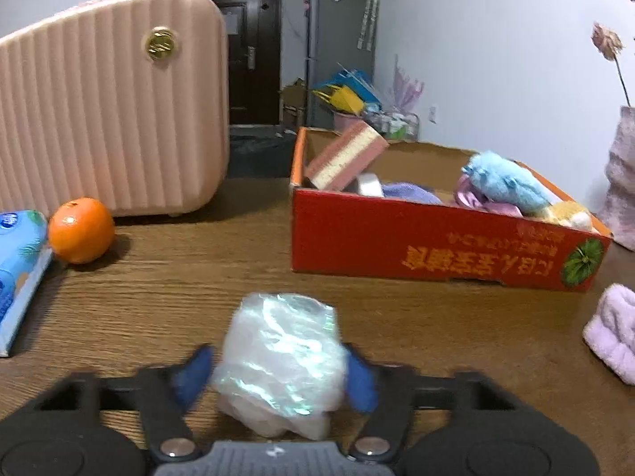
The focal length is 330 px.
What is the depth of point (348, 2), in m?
2.058
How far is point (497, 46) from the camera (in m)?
0.864
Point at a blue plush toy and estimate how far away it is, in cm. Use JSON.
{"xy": [506, 180], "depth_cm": 23.4}
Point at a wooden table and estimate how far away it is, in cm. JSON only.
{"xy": [189, 283], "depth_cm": 25.4}
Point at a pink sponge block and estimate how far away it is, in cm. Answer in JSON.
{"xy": [345, 156], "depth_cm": 25.3}
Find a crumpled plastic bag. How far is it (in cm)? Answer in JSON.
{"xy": [283, 363], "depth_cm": 12.4}
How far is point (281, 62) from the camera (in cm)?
385.1
